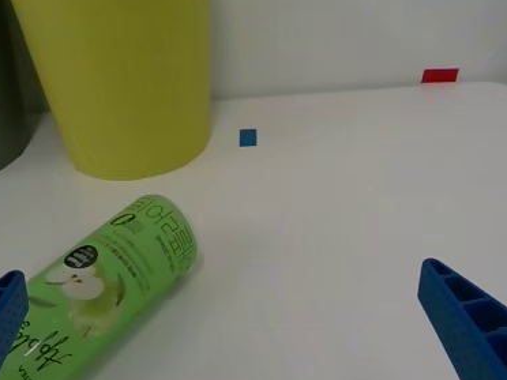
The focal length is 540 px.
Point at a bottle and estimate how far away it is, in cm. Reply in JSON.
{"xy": [83, 303], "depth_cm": 31.8}
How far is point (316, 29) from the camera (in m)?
0.64
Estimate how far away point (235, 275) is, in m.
0.40
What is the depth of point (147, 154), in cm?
51.5
